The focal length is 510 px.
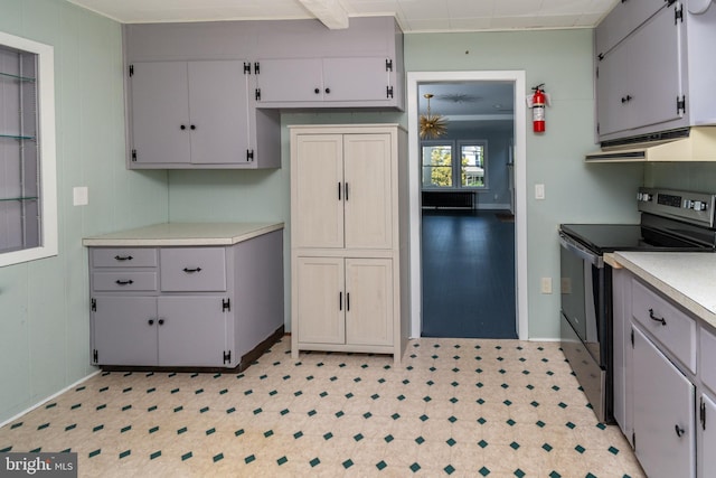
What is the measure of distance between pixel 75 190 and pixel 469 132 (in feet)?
41.4

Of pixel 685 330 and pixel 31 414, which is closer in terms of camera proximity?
pixel 685 330

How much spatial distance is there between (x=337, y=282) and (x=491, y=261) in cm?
394

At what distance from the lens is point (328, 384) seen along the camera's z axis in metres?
3.01

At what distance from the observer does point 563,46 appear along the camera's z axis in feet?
11.8

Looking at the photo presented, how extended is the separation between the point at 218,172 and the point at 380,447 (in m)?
2.46

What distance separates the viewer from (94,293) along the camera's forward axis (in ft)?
10.2

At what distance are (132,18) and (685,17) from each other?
3118mm

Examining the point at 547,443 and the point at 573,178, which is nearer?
the point at 547,443

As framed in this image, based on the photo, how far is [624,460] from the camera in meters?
2.14

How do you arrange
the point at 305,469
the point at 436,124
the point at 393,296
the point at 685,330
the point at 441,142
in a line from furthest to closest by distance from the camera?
the point at 441,142 > the point at 436,124 > the point at 393,296 > the point at 305,469 > the point at 685,330

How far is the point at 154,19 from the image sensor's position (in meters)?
3.38

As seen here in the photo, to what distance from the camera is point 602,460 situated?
84.5 inches

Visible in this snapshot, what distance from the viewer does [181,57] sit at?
11.3 ft

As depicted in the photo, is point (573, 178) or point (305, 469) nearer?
point (305, 469)

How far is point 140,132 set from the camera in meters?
3.49

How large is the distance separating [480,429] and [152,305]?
2.00 m

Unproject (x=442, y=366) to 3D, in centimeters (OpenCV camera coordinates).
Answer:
(54, 81, 326)

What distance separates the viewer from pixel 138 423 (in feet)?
8.28

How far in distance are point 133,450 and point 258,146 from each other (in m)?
2.00

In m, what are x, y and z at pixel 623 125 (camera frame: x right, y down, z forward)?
(1.51, -0.64, 2.93)

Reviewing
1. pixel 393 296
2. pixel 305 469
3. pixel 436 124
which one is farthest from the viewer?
pixel 436 124

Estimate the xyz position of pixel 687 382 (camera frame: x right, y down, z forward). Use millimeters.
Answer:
(1004, 436, 1563)
